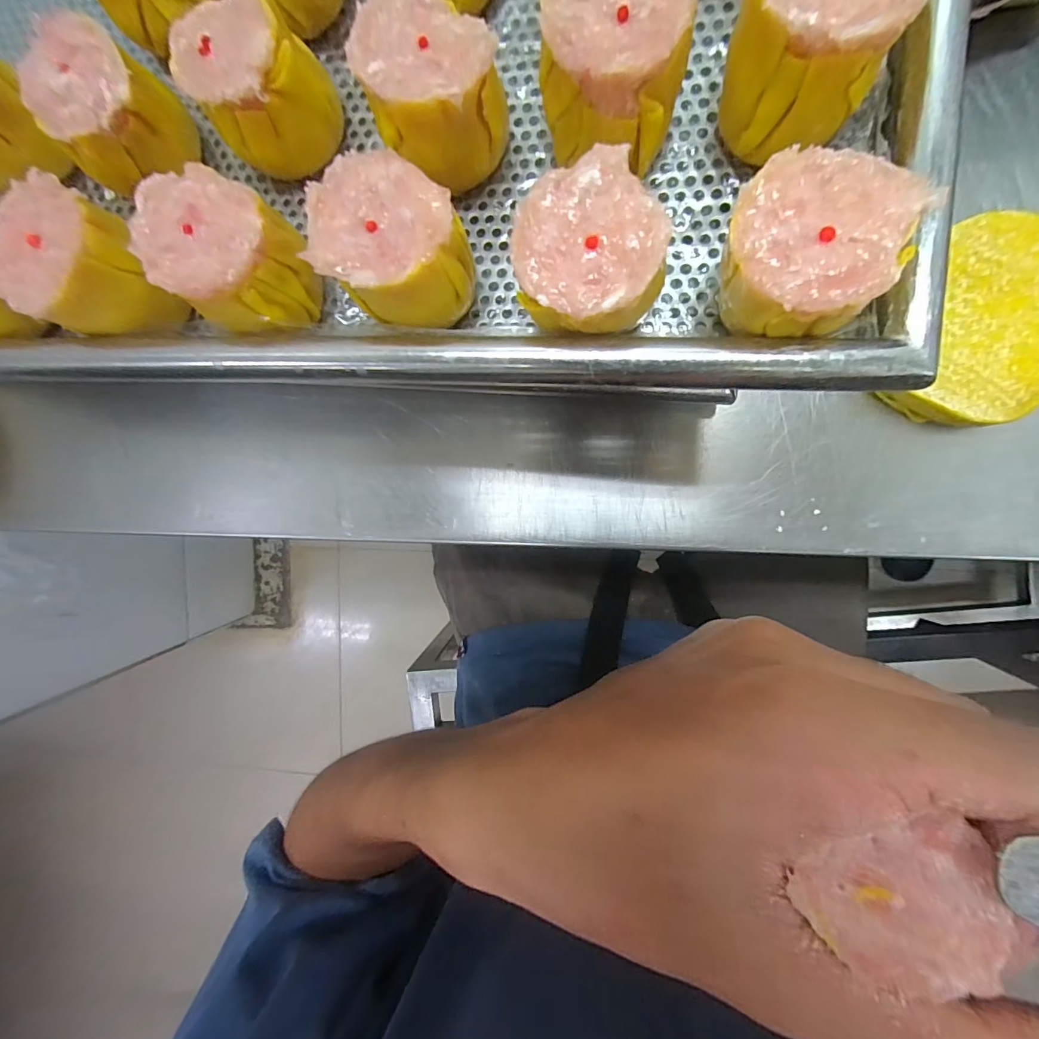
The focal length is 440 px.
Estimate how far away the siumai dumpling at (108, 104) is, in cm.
13.3
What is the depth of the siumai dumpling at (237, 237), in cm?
12.3
